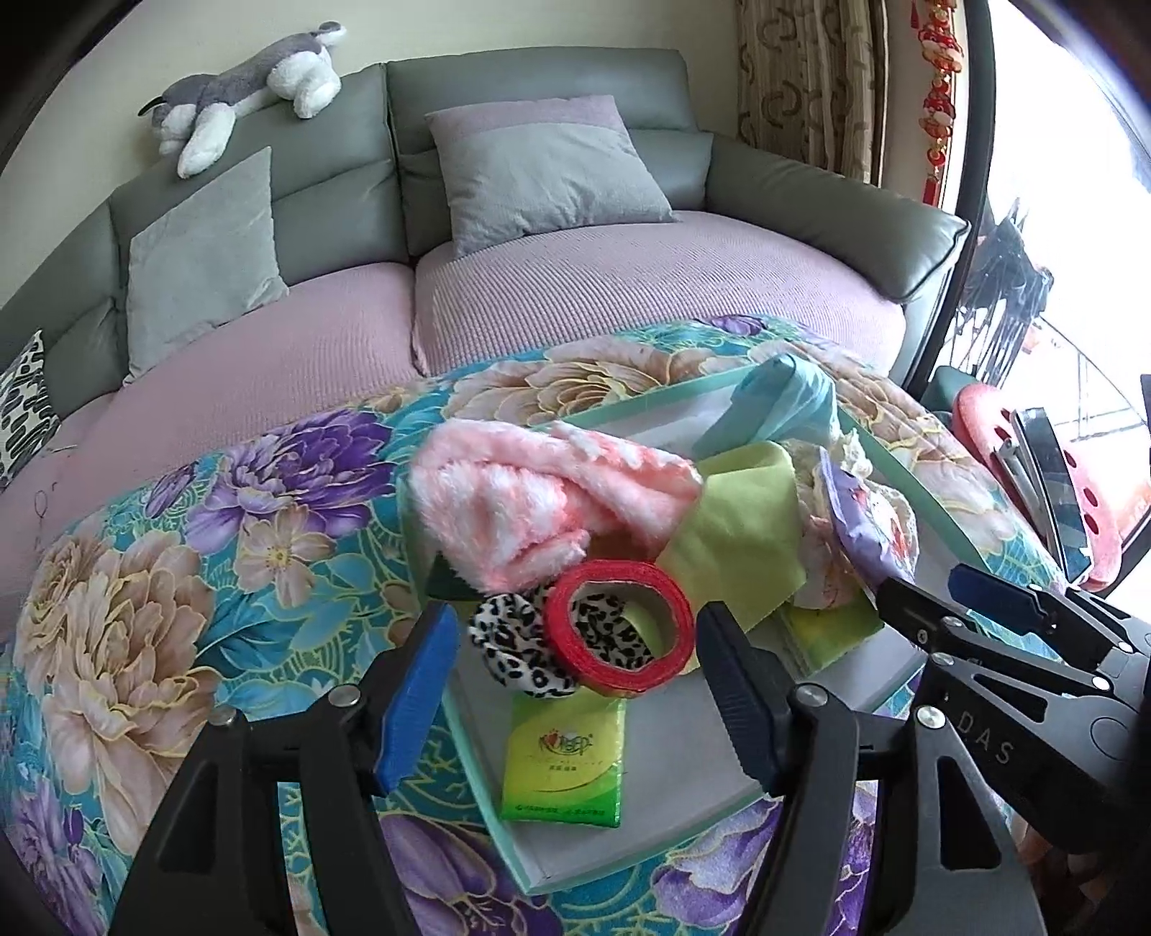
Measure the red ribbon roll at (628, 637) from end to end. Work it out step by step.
Actual size ≈ 5.4 cm
Endpoints: (582, 562), (658, 686)
Size in pixels = sqrt((658 - 582)^2 + (686 - 562)^2) = 145 px
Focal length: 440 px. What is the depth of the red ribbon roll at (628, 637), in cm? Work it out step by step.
Depth = focal length * actual size / size in pixels = 440 * 5.4 / 145 = 16.4 cm
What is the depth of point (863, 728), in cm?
6.5
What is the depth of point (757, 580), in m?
0.168
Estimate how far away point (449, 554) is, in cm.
17.7
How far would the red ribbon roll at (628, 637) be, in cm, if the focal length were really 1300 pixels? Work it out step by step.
Depth = focal length * actual size / size in pixels = 1300 * 5.4 / 145 = 48.4 cm
